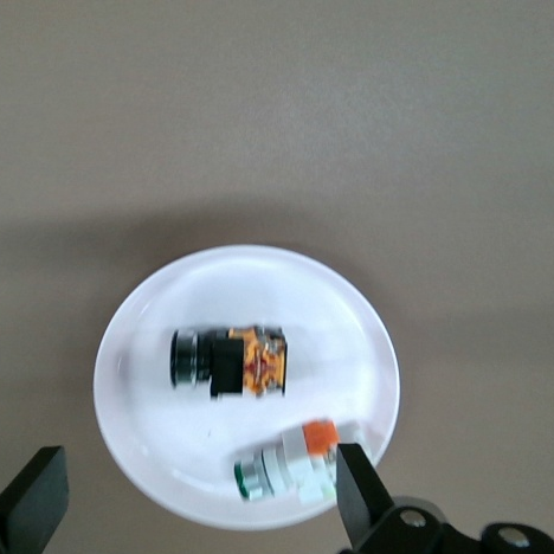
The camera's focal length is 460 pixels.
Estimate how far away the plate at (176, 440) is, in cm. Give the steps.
True size ≈ 18.7 cm
Edges: (139, 489), (350, 284)
Size in pixels = √((350 - 139)² + (489 - 284)²) = 294 px
Depth = focal length · true size / size in pixels = 460 · 18.7 / 294 = 29.3 cm
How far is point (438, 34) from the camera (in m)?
0.247
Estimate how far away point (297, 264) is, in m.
0.268
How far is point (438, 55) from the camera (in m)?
0.249
